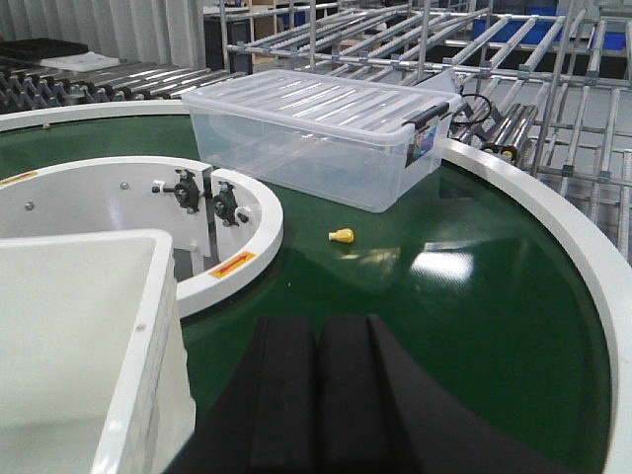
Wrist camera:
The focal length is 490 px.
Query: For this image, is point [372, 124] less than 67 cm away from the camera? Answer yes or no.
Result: No.
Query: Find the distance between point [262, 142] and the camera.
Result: Depth: 114.4 cm.
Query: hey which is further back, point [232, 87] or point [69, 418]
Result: Point [232, 87] is farther.
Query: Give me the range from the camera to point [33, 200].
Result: I'd estimate 109.9 cm.
